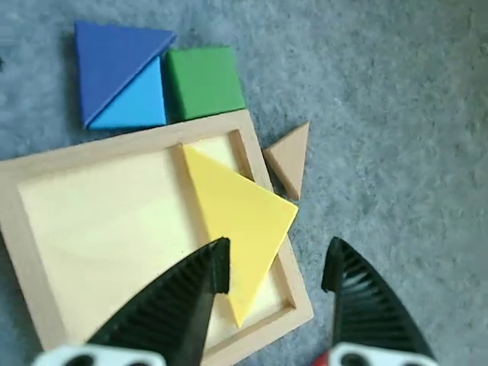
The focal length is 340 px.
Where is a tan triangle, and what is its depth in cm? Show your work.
Location: (291, 156)
Edges: (264, 156), (304, 161)
Size in the image = sqrt((304 - 264)^2 + (161 - 156)^2) = 40 px
Actual size ≈ 2.4 cm
Depth = focal length * actual size / size in the image = 340 * 2.4 / 40 = 20.4 cm
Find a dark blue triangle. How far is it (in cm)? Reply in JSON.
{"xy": [110, 53], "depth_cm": 15.9}
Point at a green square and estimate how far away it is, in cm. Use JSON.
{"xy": [204, 83], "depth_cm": 17.7}
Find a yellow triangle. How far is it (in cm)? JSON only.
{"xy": [232, 210], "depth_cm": 16.7}
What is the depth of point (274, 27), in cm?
20.8
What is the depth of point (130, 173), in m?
0.164
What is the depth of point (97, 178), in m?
0.158
